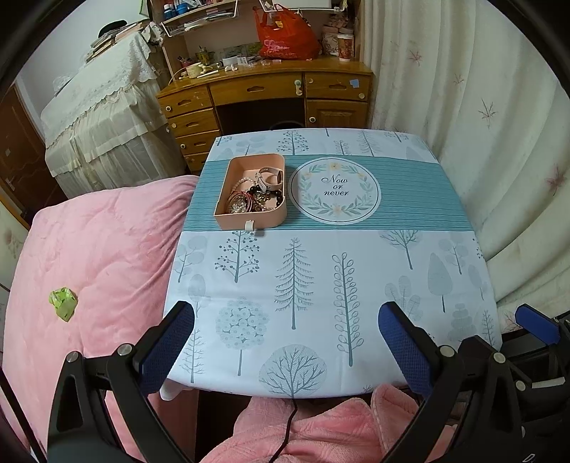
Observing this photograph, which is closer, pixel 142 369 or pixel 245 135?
pixel 142 369

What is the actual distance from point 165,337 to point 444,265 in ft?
1.47

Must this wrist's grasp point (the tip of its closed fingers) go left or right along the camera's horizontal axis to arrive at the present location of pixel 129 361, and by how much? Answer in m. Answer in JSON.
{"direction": "left", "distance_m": 0.059}

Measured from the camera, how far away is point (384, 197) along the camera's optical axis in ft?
1.42

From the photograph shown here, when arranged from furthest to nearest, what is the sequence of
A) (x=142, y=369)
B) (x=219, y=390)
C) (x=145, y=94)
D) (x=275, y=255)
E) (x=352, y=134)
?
(x=145, y=94) → (x=352, y=134) → (x=275, y=255) → (x=219, y=390) → (x=142, y=369)

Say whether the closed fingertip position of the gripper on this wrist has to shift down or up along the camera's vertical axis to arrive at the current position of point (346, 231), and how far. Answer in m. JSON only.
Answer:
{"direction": "up", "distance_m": 0.053}

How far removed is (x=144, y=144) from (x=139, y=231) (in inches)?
32.59

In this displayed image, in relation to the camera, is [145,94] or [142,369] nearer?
[142,369]

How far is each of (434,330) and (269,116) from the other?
1540 mm

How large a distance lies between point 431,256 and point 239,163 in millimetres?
466

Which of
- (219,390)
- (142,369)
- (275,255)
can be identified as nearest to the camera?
(142,369)

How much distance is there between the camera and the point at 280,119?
1393 millimetres

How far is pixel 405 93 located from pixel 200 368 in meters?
0.99

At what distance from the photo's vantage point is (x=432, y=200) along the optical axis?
1.378ft

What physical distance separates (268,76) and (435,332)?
1169mm

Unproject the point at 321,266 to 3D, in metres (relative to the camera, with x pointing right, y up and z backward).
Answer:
(0.064, -0.042, -0.370)

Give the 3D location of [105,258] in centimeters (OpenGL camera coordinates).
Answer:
(-62.1, -5.7, -57.5)

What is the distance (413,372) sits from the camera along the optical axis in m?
0.07

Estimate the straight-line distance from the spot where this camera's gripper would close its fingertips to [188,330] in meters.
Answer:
0.06

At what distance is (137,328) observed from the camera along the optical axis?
458 mm

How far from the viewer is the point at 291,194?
460 millimetres

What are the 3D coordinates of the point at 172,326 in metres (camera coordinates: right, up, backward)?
(-0.052, -0.039, -0.087)

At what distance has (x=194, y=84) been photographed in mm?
864

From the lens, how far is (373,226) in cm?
40.0

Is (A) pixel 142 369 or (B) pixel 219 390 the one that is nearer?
(A) pixel 142 369

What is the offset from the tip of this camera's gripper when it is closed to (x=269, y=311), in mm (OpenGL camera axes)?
(-22, -77, -208)

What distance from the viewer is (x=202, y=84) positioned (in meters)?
0.88
